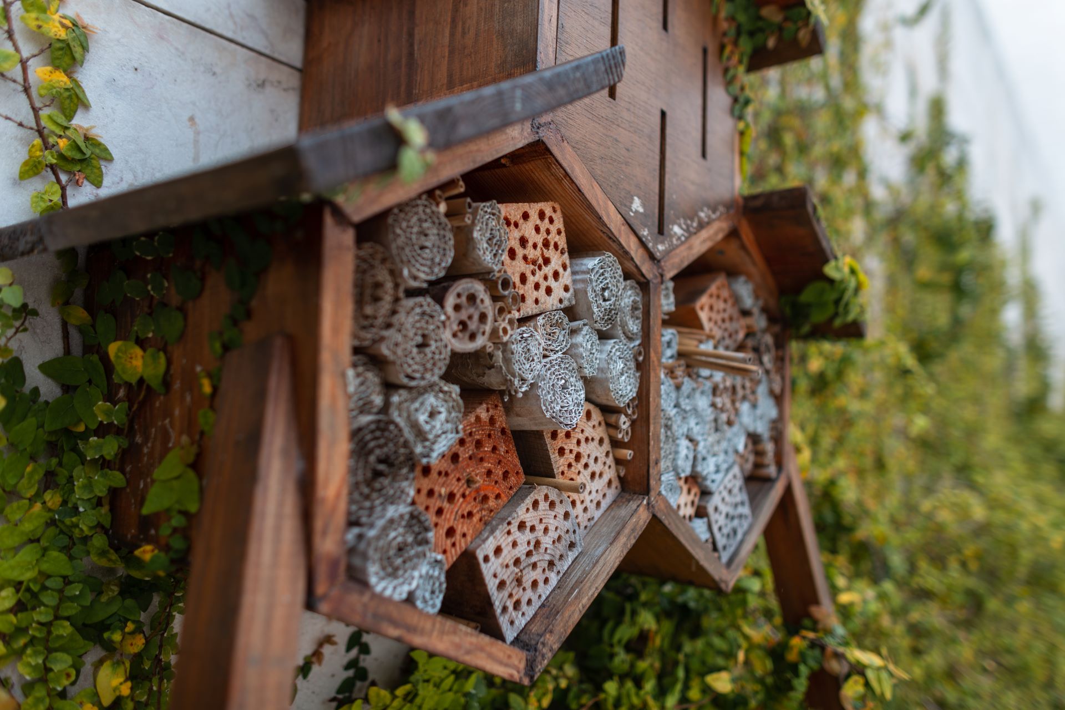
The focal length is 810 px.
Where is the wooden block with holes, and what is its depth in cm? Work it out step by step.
Position in the image: (470, 476)
Edge pixels: (442, 552), (497, 395)
Apparent span = √((497 − 442)² + (552 − 395)²) = 166 px
Real span ≈ 12.0 cm
Distance from the camera = focal length × real span ÷ apparent span = 810 × 12.0 ÷ 166 = 58.6 cm
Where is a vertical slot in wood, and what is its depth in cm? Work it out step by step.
Position in the image: (662, 175)
Edge pixels: (662, 233), (663, 108)
Apparent span = √((663 − 662)² + (233 − 108)²) = 125 px
Real span ≈ 11.7 cm
Distance from the camera = focal length × real span ÷ apparent span = 810 × 11.7 ÷ 125 = 75.8 cm
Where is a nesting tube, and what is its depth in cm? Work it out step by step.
Position in the image: (378, 467)
Edge pixels: (371, 522), (383, 415)
Apparent span = √((383 − 371)² + (522 − 415)²) = 108 px
Real span ≈ 6.4 cm
Distance from the camera = focal length × real span ÷ apparent span = 810 × 6.4 ÷ 108 = 48.0 cm
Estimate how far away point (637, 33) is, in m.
0.722
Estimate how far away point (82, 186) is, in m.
0.634
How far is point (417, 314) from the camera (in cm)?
49.6
